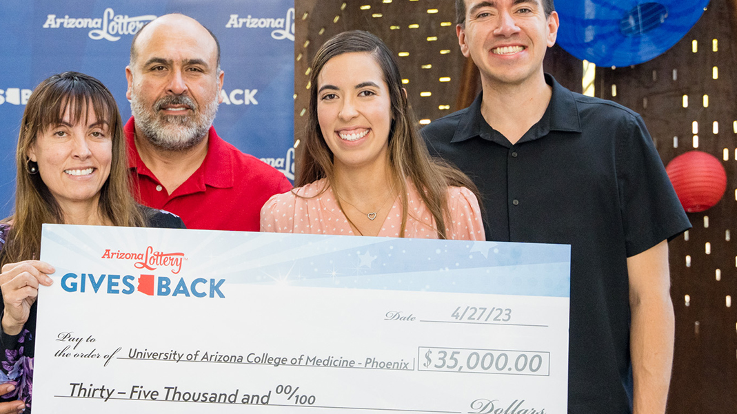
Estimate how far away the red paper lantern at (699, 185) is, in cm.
286.7
